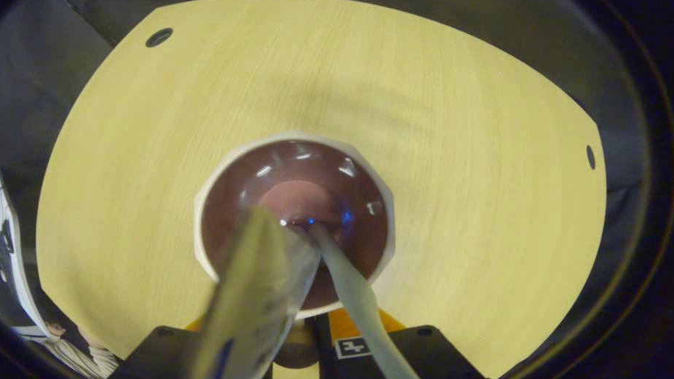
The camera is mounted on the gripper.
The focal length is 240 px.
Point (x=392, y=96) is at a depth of 22.3 cm.
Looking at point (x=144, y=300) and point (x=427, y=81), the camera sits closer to point (x=144, y=300).
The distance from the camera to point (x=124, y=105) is 19.4 cm.
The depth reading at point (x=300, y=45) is 22.7 cm.
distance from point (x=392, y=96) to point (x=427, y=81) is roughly 5.7 cm
